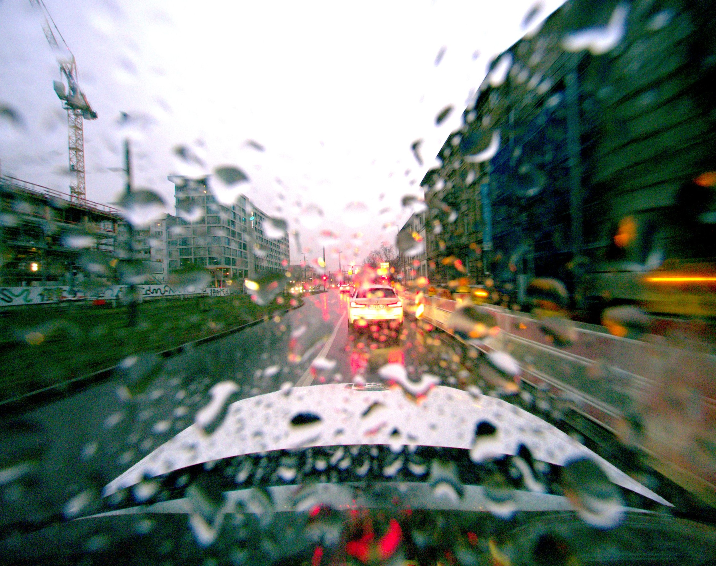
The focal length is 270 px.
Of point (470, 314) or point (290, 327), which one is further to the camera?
point (290, 327)

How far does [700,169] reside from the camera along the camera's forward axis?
2.91 meters

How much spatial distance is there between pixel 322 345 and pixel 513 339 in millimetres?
4899

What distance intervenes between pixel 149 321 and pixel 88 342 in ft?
24.1

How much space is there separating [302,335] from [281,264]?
31036 mm

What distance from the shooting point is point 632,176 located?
10.1ft

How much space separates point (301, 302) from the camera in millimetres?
21280

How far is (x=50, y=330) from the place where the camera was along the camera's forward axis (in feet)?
43.1

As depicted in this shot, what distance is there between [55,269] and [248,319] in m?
51.0

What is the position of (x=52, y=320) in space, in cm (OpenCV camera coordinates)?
(-2254, 278, 1941)

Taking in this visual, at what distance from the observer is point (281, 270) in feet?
122

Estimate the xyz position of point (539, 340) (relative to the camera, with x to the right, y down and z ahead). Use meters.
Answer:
(2.31, 0.77, 3.51)

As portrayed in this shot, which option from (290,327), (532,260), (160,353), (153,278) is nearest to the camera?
(160,353)

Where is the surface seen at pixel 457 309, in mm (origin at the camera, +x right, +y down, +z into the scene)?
(2094, 610, 5930)

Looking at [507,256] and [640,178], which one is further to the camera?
[507,256]

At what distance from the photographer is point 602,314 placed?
1.97 m

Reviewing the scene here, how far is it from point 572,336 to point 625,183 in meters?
1.90

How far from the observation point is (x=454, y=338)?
5962mm

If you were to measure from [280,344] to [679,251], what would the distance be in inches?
290

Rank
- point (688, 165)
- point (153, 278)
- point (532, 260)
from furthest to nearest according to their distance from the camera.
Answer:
point (153, 278) → point (532, 260) → point (688, 165)

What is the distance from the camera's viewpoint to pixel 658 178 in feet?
9.46

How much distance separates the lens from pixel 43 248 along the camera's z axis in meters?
39.1

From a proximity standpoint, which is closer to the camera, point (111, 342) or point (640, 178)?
point (640, 178)
